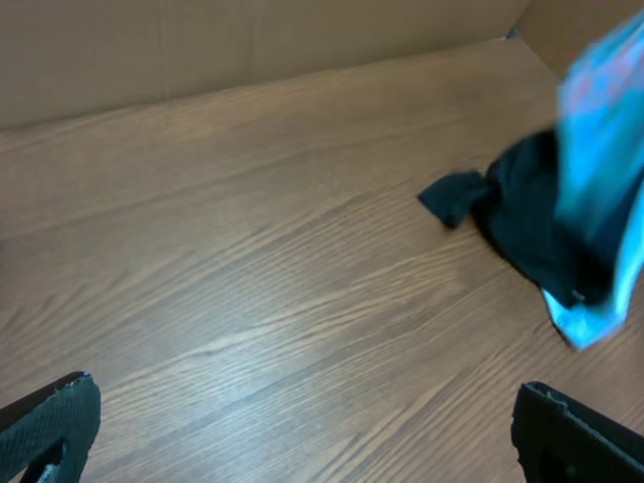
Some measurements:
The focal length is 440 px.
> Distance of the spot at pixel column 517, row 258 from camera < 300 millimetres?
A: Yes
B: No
B
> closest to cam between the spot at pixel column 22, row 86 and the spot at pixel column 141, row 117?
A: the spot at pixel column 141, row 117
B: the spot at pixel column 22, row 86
B
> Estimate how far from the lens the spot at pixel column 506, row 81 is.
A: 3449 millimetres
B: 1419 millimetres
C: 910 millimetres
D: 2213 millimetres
C
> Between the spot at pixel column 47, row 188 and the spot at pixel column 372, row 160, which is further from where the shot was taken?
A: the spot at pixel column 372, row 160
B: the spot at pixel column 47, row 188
A
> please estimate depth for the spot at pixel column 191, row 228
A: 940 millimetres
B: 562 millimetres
B
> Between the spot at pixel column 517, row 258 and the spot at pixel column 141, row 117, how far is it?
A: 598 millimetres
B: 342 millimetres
A
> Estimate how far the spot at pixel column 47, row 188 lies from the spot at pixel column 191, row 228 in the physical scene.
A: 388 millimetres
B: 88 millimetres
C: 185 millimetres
C
